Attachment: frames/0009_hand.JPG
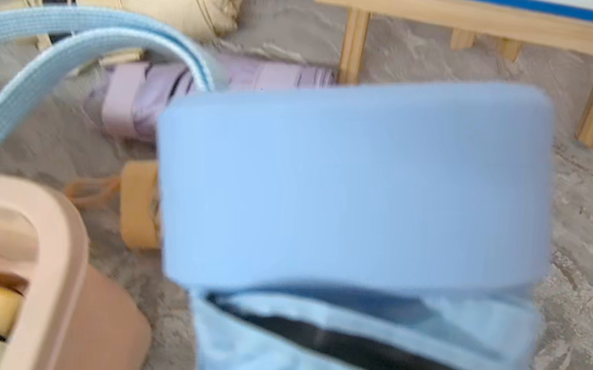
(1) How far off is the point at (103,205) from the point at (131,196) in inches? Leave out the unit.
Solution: 2.0
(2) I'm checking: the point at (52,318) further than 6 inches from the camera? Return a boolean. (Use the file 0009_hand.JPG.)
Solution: True
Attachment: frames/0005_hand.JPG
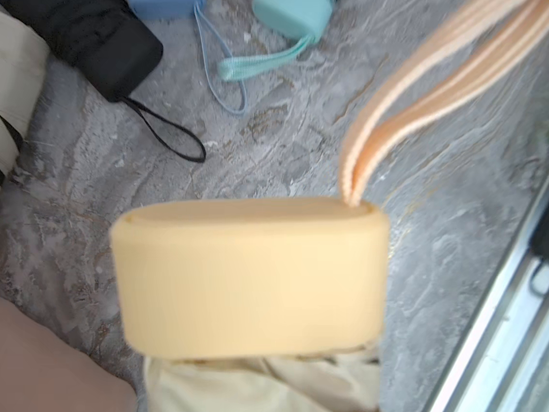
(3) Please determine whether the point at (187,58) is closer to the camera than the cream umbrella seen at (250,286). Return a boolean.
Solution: False
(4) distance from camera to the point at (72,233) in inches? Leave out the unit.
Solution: 9.2
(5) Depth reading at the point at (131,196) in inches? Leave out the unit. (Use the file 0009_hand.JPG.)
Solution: 12.9
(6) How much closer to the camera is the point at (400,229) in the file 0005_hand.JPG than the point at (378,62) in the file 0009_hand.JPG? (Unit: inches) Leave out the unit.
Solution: 5.3
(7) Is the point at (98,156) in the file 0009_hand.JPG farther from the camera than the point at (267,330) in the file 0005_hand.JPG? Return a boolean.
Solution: True
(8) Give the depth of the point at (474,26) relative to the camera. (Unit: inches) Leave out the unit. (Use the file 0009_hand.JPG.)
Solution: 11.4
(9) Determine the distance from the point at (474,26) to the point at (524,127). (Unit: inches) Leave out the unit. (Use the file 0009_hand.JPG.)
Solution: 10.2
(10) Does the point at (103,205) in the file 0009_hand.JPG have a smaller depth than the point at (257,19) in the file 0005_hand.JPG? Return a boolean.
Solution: False
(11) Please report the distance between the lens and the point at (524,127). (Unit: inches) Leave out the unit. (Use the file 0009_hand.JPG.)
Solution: 2.2
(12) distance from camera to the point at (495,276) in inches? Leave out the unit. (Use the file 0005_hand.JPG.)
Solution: 10.1
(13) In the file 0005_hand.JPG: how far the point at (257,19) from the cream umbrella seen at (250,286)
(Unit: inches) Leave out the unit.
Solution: 9.6
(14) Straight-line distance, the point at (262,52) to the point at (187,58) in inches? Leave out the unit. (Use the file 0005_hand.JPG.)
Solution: 2.2
